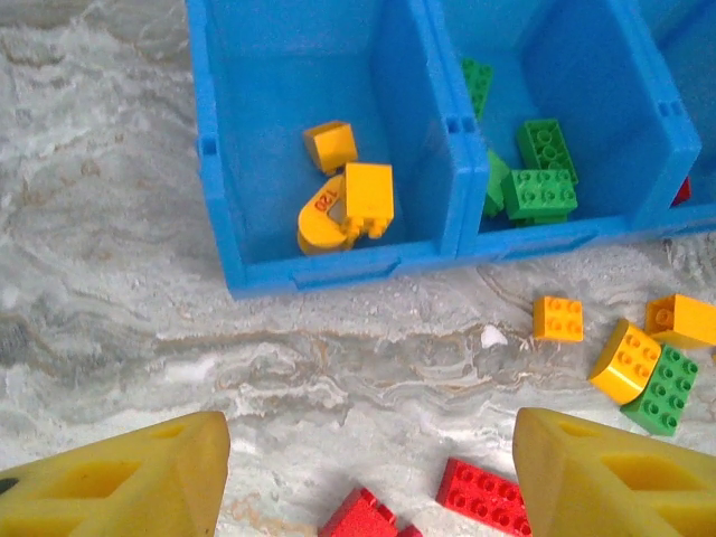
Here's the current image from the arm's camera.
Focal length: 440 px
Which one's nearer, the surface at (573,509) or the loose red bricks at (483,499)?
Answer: The surface at (573,509)
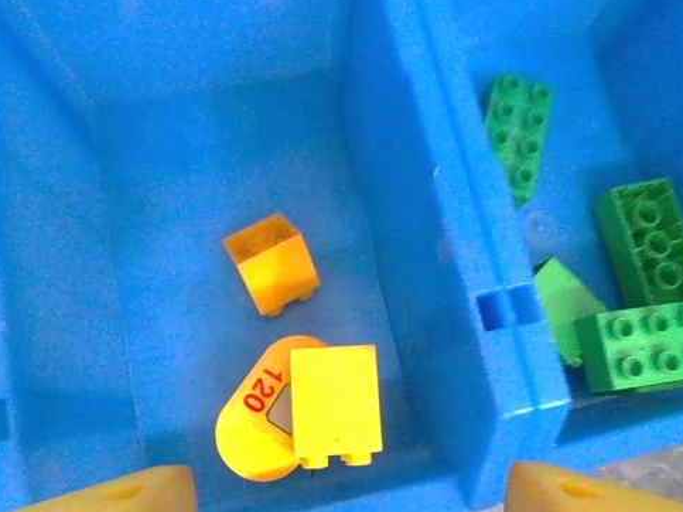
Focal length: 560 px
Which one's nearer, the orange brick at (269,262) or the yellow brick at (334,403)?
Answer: The yellow brick
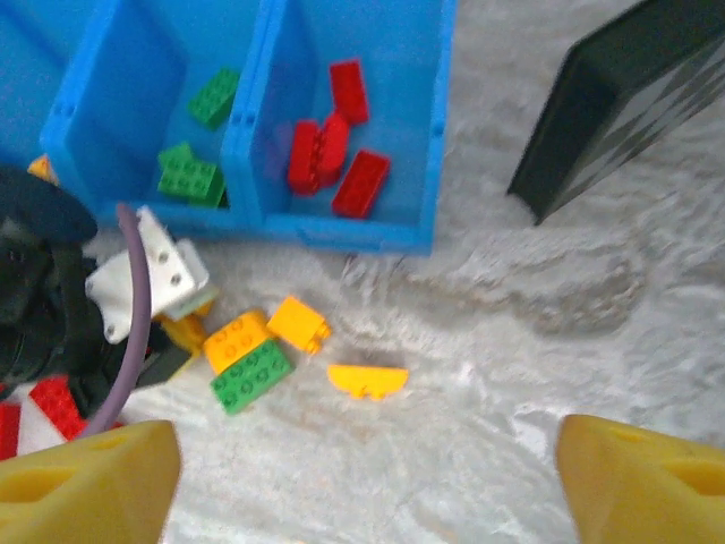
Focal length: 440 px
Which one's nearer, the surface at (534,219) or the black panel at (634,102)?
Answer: The black panel at (634,102)
